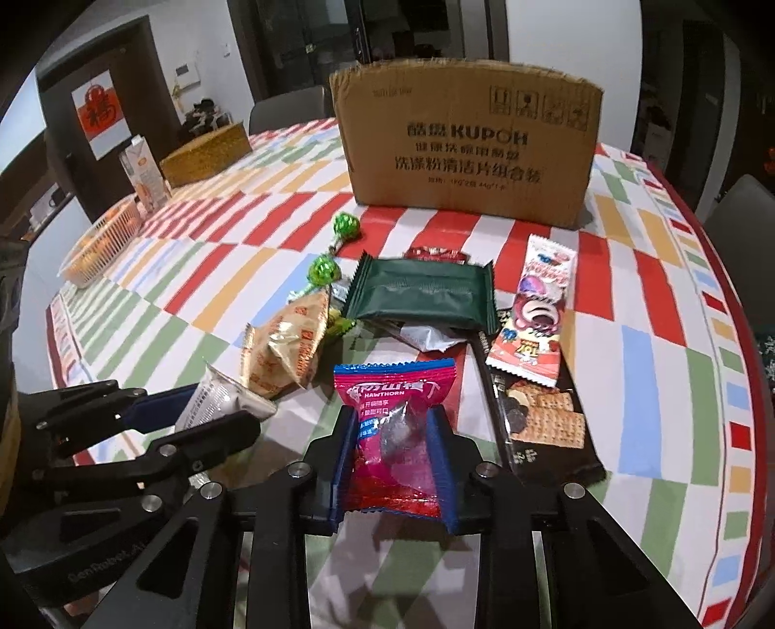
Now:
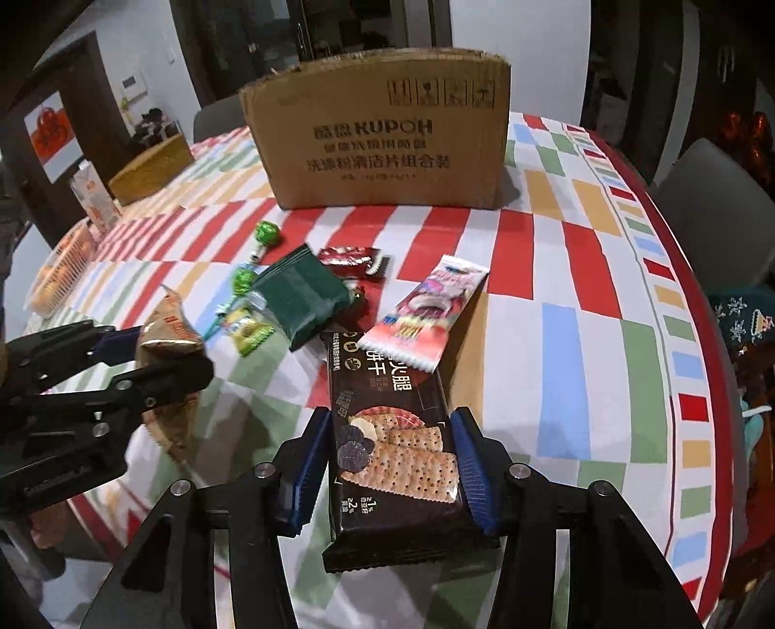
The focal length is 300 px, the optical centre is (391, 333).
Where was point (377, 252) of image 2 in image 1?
[468, 258]
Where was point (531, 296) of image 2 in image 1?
[612, 318]
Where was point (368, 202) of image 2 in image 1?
[451, 207]
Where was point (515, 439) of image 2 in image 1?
[601, 455]
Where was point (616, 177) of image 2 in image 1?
[674, 210]
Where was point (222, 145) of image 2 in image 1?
[281, 139]
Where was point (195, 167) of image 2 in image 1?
[254, 157]
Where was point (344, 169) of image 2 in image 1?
[433, 171]
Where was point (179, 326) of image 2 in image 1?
moved
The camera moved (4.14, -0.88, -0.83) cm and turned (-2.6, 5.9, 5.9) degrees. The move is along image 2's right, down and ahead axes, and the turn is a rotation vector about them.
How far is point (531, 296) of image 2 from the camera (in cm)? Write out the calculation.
In image 1: (612, 318)
Lens distortion: too large to triangulate
Depth ≈ 20.5 cm
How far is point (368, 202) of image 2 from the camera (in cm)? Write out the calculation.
In image 1: (451, 207)
Lens distortion: too large to triangulate
Depth ≈ 28.1 cm
